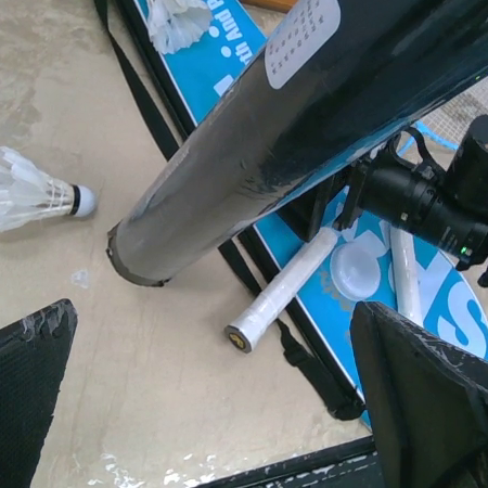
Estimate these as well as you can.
Robot, how far are your fingertips from the white shuttlecock at 178,21, in centimeters? -> 37.4
In this image, is the tube at 392,35 less than 24 cm from the tips of the fingers? True or false? -> True
